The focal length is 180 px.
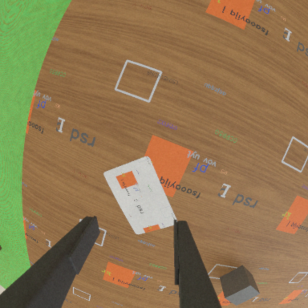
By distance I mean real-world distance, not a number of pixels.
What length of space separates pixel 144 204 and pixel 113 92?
0.12 metres

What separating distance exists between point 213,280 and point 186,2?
36.4 cm

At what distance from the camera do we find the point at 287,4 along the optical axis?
0.381ft

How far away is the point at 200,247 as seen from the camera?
0.20 m

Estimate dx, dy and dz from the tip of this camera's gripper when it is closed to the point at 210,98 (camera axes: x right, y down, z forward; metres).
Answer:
(0.066, -0.100, 0.049)

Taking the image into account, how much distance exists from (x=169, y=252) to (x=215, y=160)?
132 mm

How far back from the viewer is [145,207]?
193 mm

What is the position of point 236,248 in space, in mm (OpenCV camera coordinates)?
(107, 125, 198)

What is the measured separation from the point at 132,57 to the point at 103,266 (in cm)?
27.8

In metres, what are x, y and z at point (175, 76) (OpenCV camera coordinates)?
(0.020, -0.073, 0.157)

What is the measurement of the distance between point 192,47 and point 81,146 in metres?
0.15

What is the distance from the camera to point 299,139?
0.16 m

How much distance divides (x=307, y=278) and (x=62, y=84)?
0.54 m

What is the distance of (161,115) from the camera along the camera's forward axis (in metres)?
0.17

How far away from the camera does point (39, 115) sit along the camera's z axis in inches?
7.16

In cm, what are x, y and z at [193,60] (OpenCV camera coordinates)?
(3.5, -8.8, 15.2)

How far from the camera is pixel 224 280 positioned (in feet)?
0.66

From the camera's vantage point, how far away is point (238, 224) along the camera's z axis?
0.19m

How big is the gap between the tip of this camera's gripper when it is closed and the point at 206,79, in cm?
14.0

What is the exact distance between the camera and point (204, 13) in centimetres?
13.7
